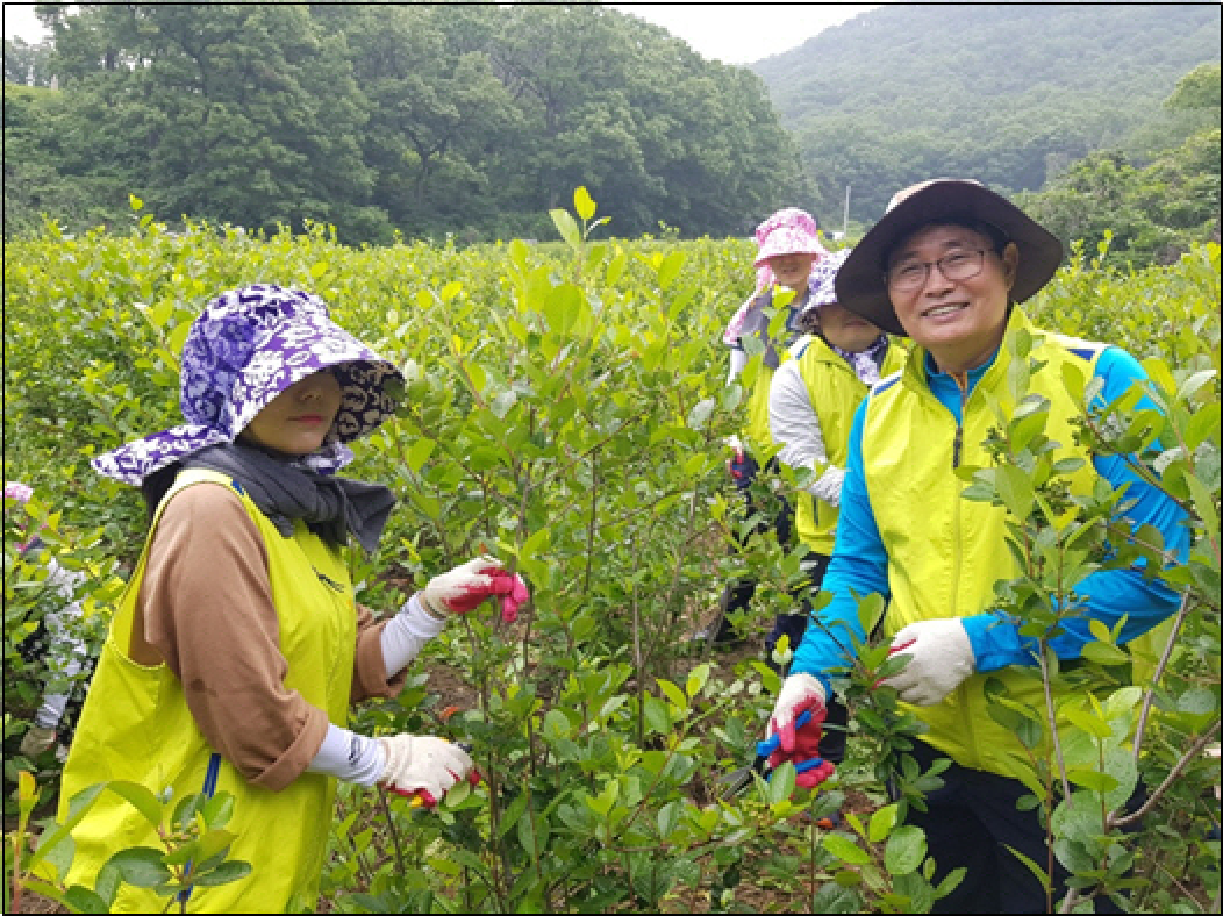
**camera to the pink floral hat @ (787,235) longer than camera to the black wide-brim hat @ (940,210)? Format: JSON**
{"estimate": true}

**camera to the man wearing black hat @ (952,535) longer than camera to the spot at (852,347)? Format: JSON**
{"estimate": false}

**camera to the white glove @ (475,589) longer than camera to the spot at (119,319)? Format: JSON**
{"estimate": false}

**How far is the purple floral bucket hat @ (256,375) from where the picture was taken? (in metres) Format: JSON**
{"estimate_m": 1.40}

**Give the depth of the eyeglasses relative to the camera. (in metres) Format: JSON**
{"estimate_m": 1.55}

